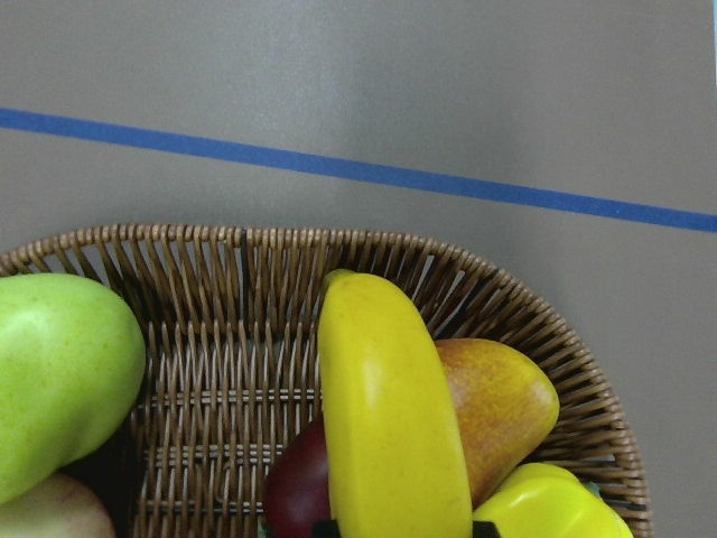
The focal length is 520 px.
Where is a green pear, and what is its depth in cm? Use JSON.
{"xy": [71, 335], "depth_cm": 16.8}
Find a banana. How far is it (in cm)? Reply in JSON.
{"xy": [397, 462], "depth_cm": 14.9}
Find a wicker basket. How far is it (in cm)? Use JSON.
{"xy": [225, 297], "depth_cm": 23.3}
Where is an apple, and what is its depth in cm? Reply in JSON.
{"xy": [61, 509], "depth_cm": 17.6}
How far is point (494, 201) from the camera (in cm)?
27.5
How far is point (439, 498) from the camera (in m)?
0.146
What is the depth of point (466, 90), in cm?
28.6
